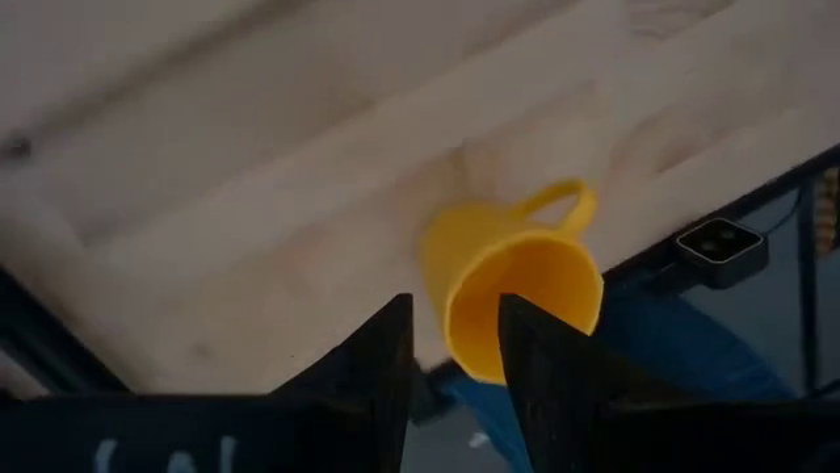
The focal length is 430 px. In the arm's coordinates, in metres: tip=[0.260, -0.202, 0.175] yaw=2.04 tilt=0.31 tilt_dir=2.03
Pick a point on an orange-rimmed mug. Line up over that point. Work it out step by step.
Orange-rimmed mug: pixel (532, 262)
Where the gripper would land: (352, 175)
Error right in the picture: about 0.099 m
Error up in the picture: about -0.048 m
Picture right, in the arm's axes = (cos(yaw), sin(yaw)) = (cos(2.04), sin(2.04)) = (-0.452, 0.892)
Picture up, in the arm's axes = (-sin(yaw), cos(yaw)) = (-0.892, -0.452)
Move = error right * picture right + error up * picture up = 0.099 * (-0.452, 0.892) + (-0.048) * (-0.892, -0.452) = (-0.002, 0.110) m
Target = tip + move = (0.260, -0.202) + (-0.002, 0.110) = (0.258, -0.092) m
Length of the move = sqrt((-0.002)^2 + 0.110^2) = 0.110 m
Lined up already (within 0.02 m)? 0.110 >= 0.02, so no
